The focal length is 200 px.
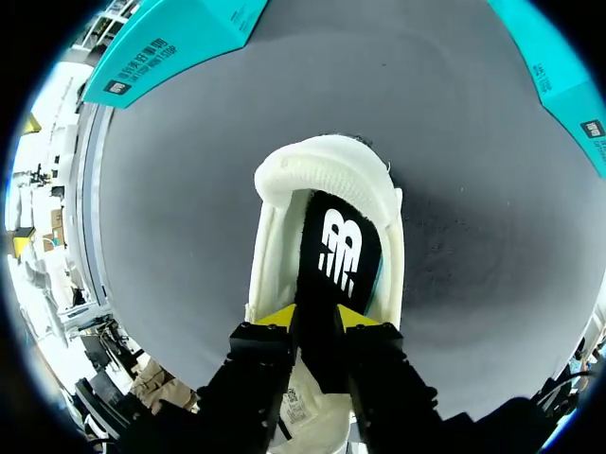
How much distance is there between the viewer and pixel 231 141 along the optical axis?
17.5 cm

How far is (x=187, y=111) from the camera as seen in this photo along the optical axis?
0.180 meters

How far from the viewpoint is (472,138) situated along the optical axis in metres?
0.130

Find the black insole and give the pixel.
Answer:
(340, 250)

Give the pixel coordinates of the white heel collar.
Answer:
[322,165]

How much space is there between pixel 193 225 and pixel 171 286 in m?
0.116

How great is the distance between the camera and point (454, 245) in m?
0.151

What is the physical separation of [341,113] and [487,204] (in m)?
0.161

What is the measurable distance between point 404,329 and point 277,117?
24.3 centimetres

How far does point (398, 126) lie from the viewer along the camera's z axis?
5.69 inches

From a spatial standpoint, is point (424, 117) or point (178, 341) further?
point (178, 341)

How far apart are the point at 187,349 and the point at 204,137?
0.343m

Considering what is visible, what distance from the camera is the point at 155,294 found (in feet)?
0.809

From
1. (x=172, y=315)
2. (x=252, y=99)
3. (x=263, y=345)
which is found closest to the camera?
(x=263, y=345)

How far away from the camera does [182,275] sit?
0.218 meters

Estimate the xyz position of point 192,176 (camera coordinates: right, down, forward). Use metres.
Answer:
(-0.145, -0.065, 0.191)

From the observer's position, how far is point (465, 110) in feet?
0.412

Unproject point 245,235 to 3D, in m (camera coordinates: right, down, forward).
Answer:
(-0.071, 0.002, 0.187)

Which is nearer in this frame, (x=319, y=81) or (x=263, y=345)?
(x=263, y=345)
